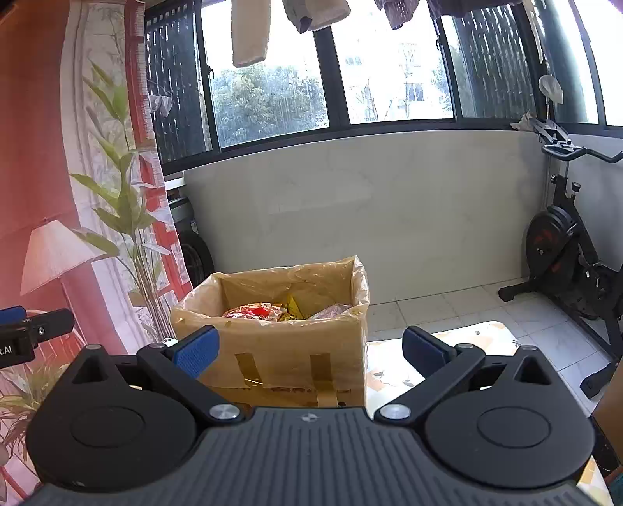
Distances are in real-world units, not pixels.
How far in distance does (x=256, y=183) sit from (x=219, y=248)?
0.437m

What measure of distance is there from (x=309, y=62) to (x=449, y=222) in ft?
4.076

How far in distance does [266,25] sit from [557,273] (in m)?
1.898

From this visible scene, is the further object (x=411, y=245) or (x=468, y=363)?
(x=411, y=245)

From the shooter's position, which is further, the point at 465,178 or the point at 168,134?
the point at 168,134

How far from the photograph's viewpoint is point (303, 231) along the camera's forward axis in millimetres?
1580

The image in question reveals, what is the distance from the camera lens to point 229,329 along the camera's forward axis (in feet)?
1.227

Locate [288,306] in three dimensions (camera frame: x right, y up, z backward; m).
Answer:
(-0.038, -0.092, -0.538)

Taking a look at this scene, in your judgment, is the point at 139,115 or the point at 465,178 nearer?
the point at 139,115

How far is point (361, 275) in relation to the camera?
0.445 metres

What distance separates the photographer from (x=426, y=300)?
63.73 inches

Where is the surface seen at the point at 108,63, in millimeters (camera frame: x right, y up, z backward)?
(-593, 577, -554)

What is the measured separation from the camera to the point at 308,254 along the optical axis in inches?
63.84

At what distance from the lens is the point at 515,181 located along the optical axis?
4.564 feet

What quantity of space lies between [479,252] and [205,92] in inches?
76.73

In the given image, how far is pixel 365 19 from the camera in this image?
4.201 feet

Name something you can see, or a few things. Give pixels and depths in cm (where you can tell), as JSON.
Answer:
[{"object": "yellow packet", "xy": [292, 307], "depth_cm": 54.5}, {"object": "cardboard box", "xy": [287, 350], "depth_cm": 37.4}, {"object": "red packet", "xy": [255, 311], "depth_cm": 48.2}, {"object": "table", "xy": [393, 373], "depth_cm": 52.0}, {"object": "pinkish packet", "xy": [331, 311]}, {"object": "exercise bike", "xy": [564, 249]}]

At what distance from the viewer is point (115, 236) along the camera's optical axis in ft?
2.126
